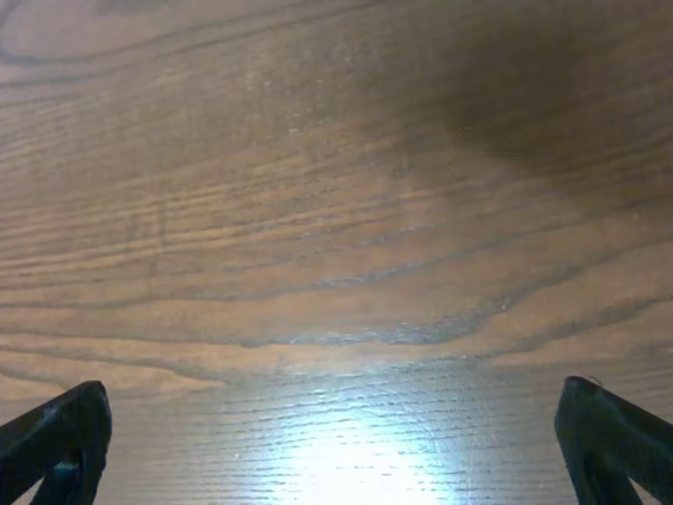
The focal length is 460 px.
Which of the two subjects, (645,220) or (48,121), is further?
(48,121)

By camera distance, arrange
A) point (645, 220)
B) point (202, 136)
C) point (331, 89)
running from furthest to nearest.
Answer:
point (202, 136) > point (331, 89) > point (645, 220)

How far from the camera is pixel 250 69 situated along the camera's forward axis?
0.257m

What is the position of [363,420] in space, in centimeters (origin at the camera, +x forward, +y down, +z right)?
(23.2, 8.5, 1.4)

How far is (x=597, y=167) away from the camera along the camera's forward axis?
0.682ft

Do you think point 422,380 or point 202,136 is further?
point 202,136

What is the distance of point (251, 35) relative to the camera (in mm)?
258

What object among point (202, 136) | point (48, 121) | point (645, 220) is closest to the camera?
point (645, 220)

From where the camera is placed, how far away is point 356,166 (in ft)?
0.782

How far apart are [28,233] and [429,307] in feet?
0.863

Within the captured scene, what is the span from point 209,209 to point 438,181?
0.421 feet

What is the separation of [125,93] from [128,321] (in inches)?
5.57

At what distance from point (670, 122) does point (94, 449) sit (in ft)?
0.804

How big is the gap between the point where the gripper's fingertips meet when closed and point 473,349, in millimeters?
142

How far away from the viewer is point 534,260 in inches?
8.41

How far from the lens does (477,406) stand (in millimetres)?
218

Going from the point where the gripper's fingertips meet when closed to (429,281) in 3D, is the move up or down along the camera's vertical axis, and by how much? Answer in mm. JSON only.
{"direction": "up", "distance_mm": 20}

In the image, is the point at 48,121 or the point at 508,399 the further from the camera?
the point at 48,121

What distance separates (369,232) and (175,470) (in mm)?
176

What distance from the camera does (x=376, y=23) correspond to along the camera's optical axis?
0.238 m

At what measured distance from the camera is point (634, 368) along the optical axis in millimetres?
201

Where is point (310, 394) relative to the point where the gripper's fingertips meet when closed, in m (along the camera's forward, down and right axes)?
(0.145, 0.041, -0.012)

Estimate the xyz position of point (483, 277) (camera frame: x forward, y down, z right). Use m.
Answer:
(0.219, 0.012, 0.070)

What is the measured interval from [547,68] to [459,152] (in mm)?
56

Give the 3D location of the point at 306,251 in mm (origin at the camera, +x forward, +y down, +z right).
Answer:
(244, 0, -16)

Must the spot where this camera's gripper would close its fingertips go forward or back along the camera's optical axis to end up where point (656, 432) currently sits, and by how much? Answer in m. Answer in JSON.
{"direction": "back", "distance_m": 0.025}

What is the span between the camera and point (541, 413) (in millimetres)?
210
